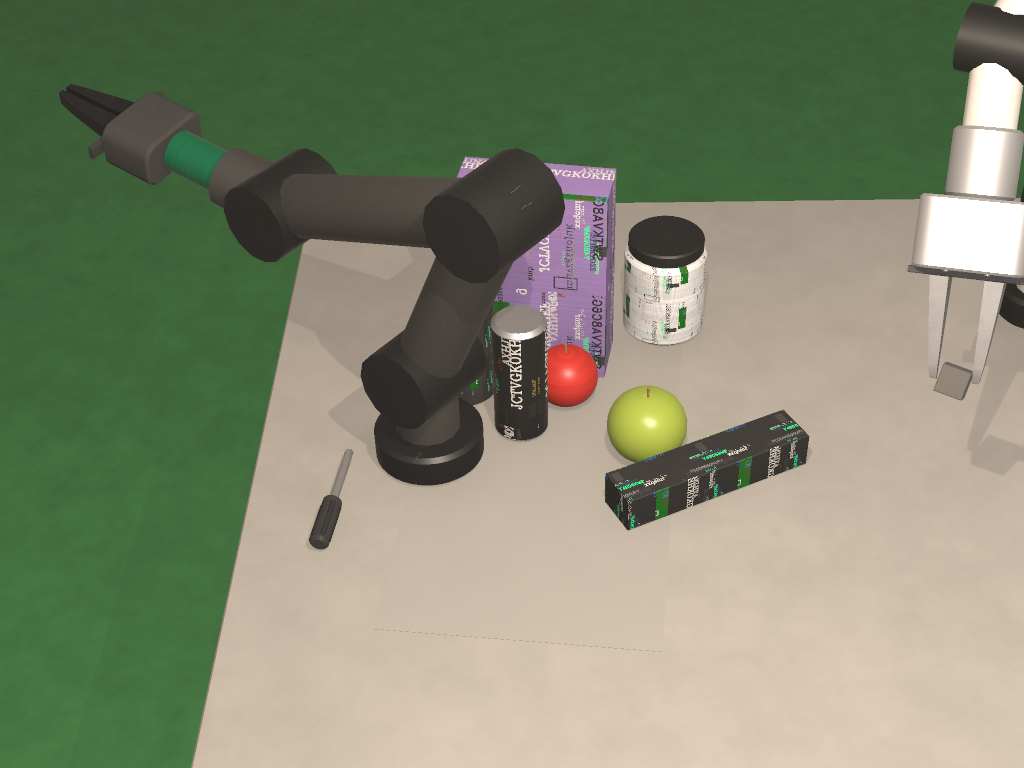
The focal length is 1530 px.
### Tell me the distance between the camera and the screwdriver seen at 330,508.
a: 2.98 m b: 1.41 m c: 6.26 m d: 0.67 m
b

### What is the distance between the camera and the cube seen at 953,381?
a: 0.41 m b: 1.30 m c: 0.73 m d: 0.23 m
b

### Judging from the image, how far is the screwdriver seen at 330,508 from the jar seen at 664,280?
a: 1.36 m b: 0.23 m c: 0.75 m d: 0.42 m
d

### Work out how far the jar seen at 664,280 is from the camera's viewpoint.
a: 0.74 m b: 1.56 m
b

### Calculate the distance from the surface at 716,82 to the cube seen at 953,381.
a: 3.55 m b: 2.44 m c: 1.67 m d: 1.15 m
b

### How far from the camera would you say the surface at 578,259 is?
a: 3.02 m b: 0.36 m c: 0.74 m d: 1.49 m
d

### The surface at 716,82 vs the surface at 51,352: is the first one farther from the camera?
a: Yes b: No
a

